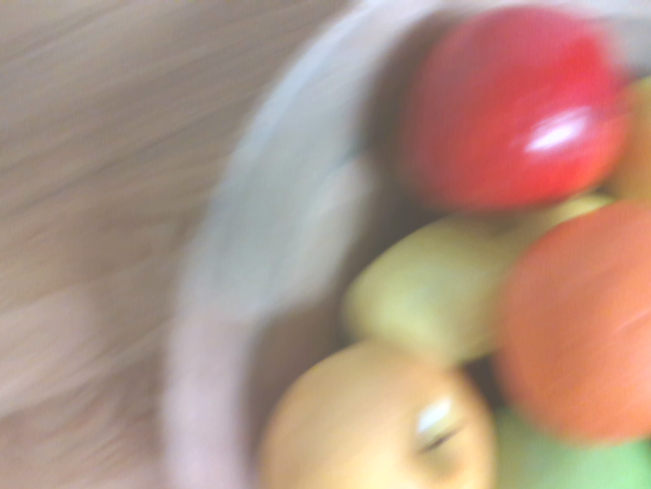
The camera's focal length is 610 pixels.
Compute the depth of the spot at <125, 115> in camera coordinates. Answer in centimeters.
~34.3 cm.
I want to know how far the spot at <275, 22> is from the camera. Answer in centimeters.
~33.5 cm.
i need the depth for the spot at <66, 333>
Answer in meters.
~0.337 m.
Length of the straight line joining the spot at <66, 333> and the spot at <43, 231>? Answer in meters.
~0.058 m.
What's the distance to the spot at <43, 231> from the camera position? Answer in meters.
~0.344 m.
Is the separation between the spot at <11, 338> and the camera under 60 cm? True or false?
True.
